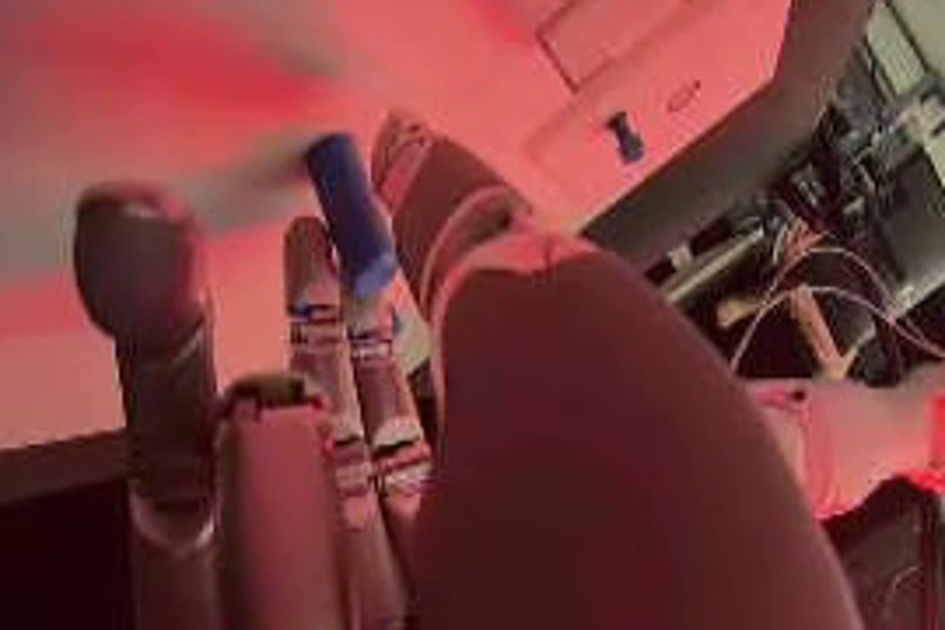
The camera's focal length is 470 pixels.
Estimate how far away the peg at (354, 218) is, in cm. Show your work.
True span ≈ 4.1 cm
Opposite edges: (327, 139), (379, 291)
Apparent span = √((379 − 327)² + (291 − 139)²) = 161 px
Distance = focal length × true span ÷ apparent span = 470 × 4.1 ÷ 161 = 12.0 cm
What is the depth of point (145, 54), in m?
0.081
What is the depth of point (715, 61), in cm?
22.9
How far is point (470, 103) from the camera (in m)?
0.166
